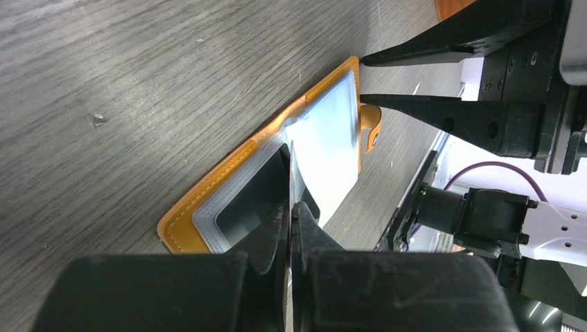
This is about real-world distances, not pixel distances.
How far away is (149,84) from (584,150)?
0.169 meters

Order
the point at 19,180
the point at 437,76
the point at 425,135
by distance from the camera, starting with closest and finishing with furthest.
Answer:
the point at 19,180
the point at 437,76
the point at 425,135

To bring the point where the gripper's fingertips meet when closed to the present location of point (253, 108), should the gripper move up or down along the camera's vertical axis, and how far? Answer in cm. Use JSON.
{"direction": "up", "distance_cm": 4.5}

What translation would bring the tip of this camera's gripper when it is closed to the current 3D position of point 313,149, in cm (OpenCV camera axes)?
(1.4, -2.9, 3.0)

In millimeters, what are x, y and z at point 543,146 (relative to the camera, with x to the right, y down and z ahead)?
(99, -9, 117)

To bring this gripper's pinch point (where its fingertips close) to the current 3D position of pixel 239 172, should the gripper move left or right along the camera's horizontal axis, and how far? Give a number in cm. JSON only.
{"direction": "left", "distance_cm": 2.3}

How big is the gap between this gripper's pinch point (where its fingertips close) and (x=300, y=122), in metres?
0.045

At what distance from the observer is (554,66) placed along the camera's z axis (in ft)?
0.364

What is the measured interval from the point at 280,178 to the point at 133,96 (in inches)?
3.35

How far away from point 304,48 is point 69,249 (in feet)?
0.443

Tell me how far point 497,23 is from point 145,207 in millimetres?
162

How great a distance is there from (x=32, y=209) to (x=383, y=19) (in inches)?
9.49

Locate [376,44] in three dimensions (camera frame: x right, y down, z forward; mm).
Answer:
(65, -96, 231)

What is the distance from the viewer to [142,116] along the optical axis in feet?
0.326

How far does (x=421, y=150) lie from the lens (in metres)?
0.453

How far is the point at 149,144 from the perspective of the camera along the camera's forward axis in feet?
0.340

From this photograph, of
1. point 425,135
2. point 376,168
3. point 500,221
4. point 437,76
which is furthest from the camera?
point 425,135

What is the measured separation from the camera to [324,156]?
192 millimetres

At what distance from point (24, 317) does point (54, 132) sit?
2.16 inches

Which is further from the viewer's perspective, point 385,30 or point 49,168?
point 385,30

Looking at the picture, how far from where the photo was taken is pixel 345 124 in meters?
0.199

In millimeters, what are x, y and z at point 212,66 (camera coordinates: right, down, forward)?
(-32, -40, 116)

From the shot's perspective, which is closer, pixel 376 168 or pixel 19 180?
pixel 19 180

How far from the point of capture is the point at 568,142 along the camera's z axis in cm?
11.8

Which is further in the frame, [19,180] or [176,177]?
[176,177]

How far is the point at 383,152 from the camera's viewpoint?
310 millimetres

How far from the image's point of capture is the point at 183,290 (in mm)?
32
